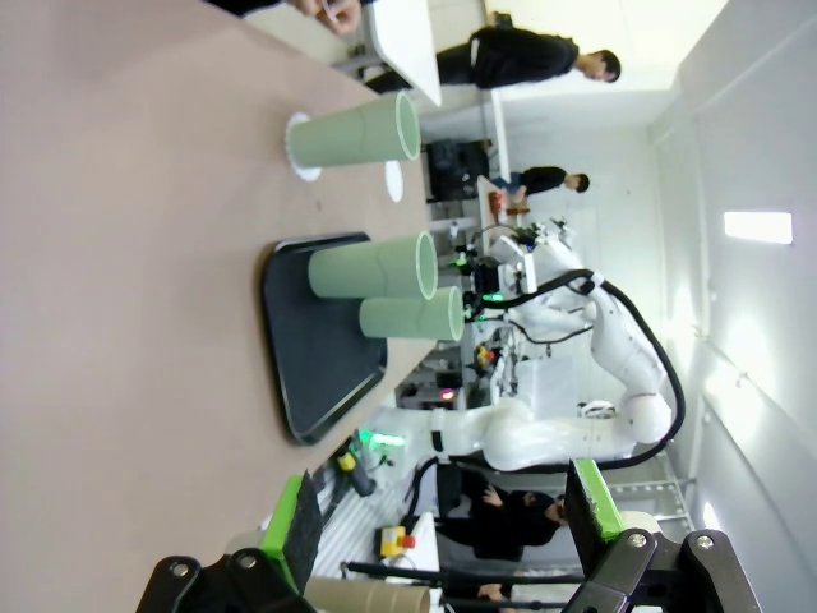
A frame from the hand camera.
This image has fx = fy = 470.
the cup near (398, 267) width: 71mm
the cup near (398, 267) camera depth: 568mm
